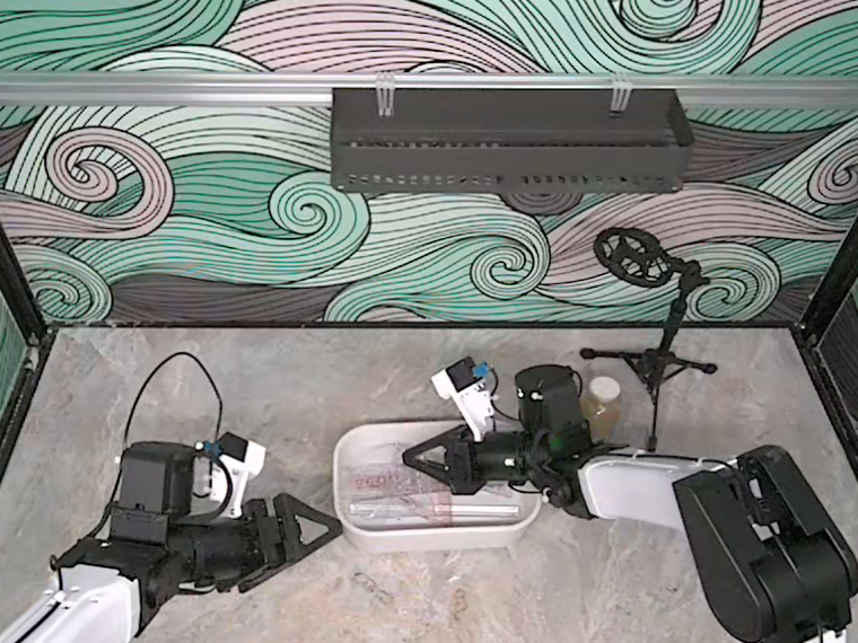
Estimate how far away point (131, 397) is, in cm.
114.8
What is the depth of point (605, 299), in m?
1.242
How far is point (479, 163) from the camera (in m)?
0.912
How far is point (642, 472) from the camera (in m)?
0.706
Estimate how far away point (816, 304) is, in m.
1.237
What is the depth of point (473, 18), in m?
0.929
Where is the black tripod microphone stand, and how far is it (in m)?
(641, 258), 0.980 m
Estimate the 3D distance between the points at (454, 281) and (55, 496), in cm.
62.7
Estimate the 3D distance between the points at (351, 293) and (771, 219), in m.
0.604
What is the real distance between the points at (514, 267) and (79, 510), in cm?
68.8
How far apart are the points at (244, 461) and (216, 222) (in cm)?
47.0
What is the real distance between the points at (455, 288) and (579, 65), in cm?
36.6
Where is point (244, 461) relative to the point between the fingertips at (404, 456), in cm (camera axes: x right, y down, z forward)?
-16.4, -0.8, -17.1
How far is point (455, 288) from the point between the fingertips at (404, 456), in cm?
34.2
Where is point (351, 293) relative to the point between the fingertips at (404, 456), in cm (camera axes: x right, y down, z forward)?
-7.5, -22.6, 24.7
